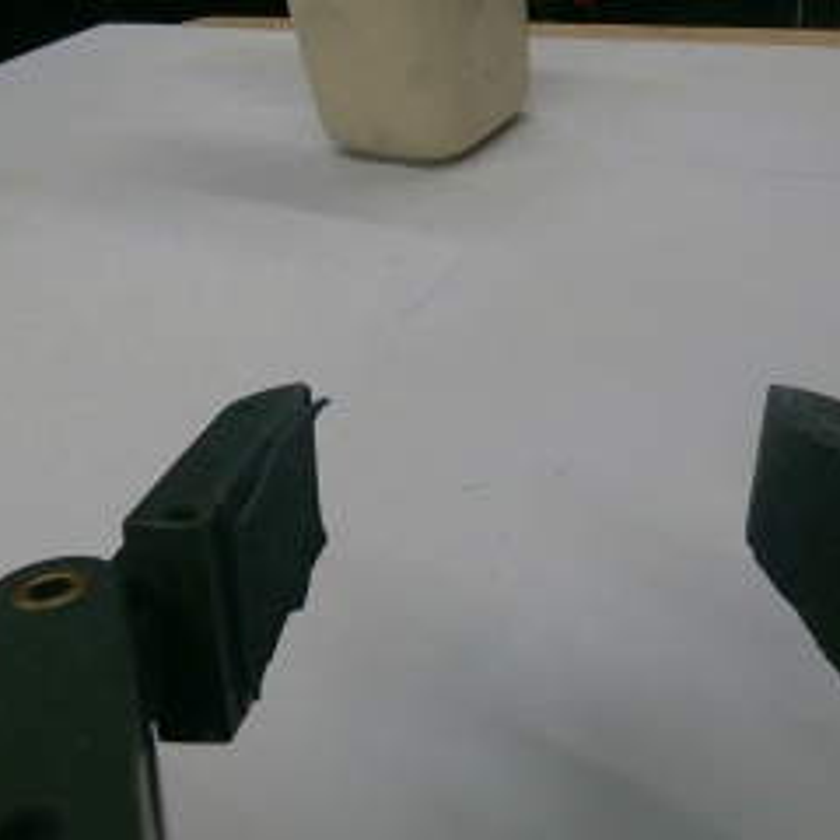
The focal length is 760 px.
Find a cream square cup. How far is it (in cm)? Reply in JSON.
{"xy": [414, 71], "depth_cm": 29.4}
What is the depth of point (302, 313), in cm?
24.9
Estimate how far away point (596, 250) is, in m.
0.255
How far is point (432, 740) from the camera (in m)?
0.134
